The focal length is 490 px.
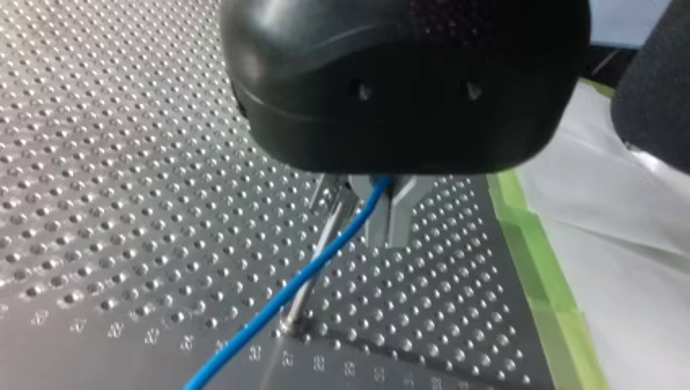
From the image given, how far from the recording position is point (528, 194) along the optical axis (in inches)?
21.11

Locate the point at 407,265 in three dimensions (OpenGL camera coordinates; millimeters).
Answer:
(46, -44, -395)

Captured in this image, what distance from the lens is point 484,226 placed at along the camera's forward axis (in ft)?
1.524

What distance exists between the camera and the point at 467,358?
1.141 ft

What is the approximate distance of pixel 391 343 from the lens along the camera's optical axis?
0.336 metres

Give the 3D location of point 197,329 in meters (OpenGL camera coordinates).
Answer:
(-0.092, -0.072, -0.299)

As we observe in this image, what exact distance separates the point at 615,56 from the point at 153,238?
3.992 feet

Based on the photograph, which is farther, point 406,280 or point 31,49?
point 31,49

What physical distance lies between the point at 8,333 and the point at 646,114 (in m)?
0.850

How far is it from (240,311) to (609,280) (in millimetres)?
353

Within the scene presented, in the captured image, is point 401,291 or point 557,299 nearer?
point 401,291

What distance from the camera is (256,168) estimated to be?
16.56 inches

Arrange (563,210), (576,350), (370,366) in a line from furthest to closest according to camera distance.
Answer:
1. (563,210)
2. (576,350)
3. (370,366)

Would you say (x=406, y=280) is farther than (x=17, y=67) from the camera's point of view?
No

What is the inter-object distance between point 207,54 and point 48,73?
15.6 centimetres

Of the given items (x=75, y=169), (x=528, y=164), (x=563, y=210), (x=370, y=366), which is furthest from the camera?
(x=528, y=164)

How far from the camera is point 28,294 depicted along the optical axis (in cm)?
28.1

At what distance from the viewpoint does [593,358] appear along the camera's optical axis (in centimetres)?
38.7

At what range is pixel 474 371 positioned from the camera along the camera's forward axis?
13.49 inches

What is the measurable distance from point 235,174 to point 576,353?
306 mm

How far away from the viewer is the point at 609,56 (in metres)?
1.221

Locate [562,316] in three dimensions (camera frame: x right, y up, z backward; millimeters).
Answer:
(175, -88, -411)

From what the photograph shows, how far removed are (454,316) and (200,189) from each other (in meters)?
0.217
